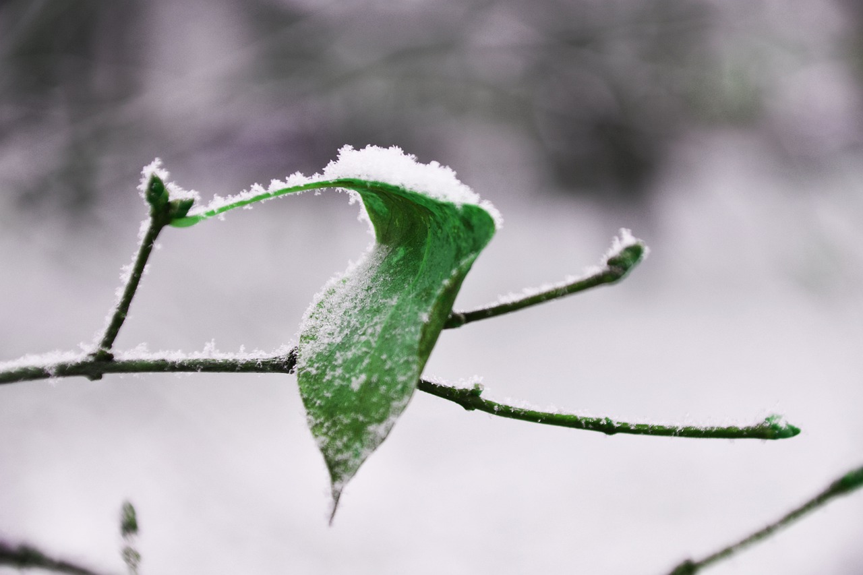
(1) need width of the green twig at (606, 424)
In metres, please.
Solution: 0.002 metres
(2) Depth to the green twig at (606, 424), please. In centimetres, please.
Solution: 9.8 centimetres
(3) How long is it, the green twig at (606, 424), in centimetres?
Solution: 5.0 centimetres
